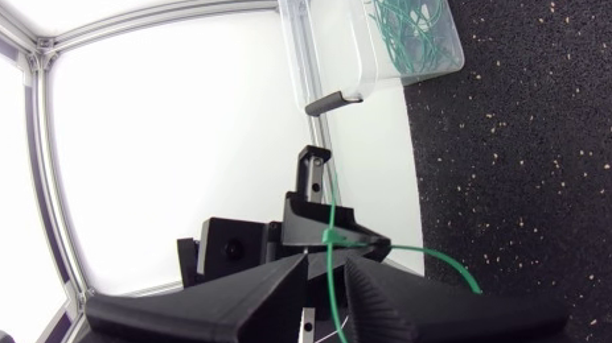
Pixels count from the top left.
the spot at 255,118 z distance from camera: 77.8 cm
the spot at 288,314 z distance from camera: 7.3 cm
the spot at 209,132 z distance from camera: 73.9 cm
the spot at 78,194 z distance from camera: 62.3 cm
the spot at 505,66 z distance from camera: 27.1 cm
